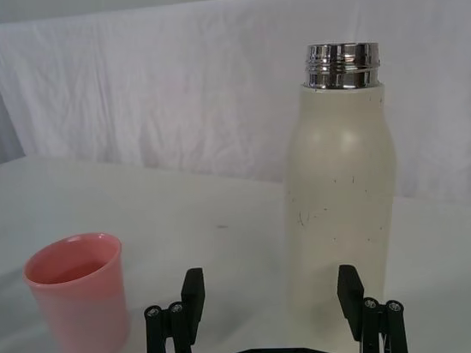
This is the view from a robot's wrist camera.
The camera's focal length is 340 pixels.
Query: Please, the length of the pink cup located at (x=99, y=321) (metres)? Format: JSON
Result: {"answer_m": 0.101}
